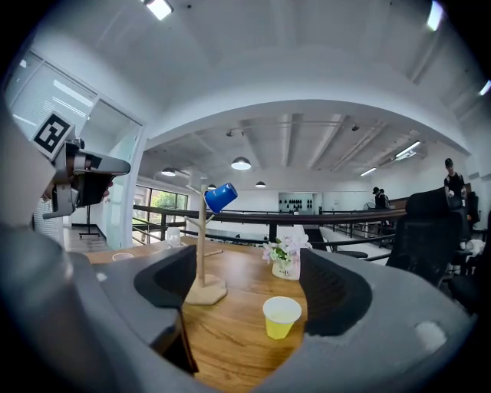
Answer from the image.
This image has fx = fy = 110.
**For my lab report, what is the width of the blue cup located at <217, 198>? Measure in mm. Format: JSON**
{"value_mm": 53}

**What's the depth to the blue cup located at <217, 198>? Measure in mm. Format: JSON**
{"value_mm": 294}

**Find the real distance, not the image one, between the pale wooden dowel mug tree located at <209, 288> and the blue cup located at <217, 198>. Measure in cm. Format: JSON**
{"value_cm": 28.8}

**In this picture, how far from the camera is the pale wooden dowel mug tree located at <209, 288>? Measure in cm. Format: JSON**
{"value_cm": 28.6}

